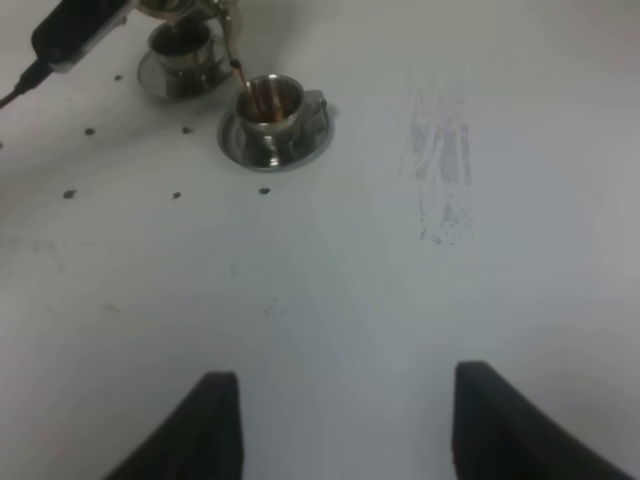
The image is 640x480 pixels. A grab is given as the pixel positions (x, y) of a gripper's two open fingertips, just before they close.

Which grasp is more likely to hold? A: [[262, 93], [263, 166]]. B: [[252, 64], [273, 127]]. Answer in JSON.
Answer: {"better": "A", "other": "blocked"}

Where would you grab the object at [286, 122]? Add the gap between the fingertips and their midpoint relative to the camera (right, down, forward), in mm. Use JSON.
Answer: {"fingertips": [[225, 145], [328, 133]], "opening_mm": 83, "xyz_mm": [-33, -83, 482]}

